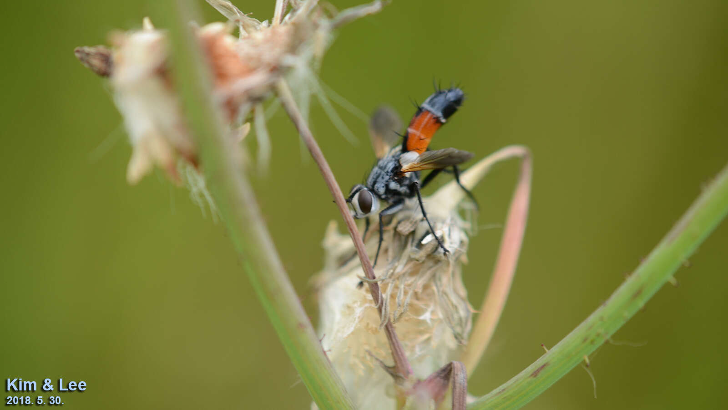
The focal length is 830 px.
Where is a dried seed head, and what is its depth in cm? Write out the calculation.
Pixel: (402, 292)
Opposite edges: (348, 390), (472, 167)
Size in pixels = sqrt((472 - 348)^2 + (390 - 167)^2) = 255 px
Actual size ≈ 1.1 cm
Distance from the camera = focal length * actual size / size in pixels = 830 * 1.1 / 255 = 3.6 cm
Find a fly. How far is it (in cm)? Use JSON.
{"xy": [407, 159], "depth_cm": 4.5}
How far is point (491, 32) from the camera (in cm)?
6.0
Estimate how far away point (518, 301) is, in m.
0.060
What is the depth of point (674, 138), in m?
0.059
